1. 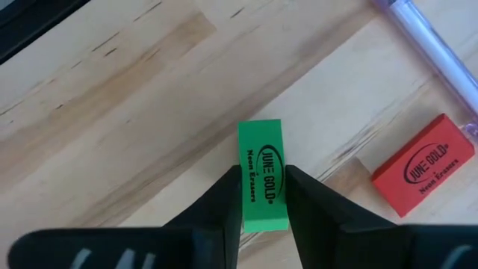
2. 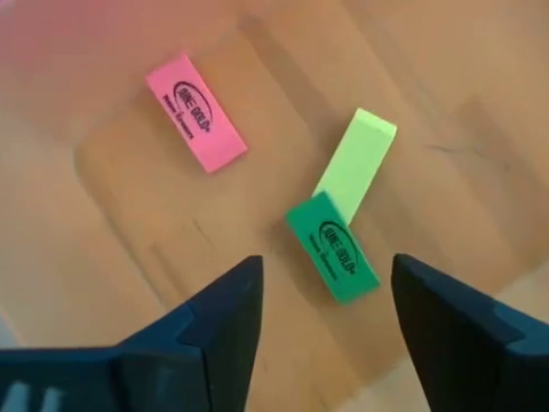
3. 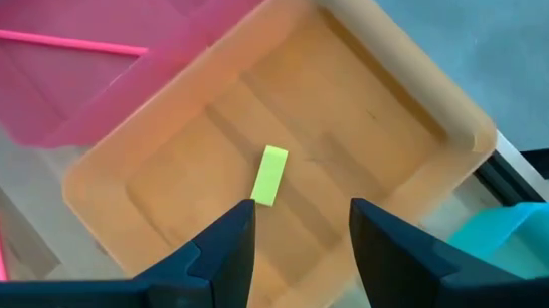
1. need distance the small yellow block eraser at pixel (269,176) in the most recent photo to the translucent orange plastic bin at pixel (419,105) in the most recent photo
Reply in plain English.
approx 5.7 inches
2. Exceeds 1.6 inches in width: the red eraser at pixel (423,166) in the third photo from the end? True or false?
False
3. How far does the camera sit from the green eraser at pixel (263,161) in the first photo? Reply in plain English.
Somewhere near 3.8 inches.
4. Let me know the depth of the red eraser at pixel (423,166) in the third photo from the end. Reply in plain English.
The red eraser at pixel (423,166) in the third photo from the end sits about 3.9 inches away.
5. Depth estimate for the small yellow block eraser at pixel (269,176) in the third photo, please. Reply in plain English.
About 10.9 inches from the camera.
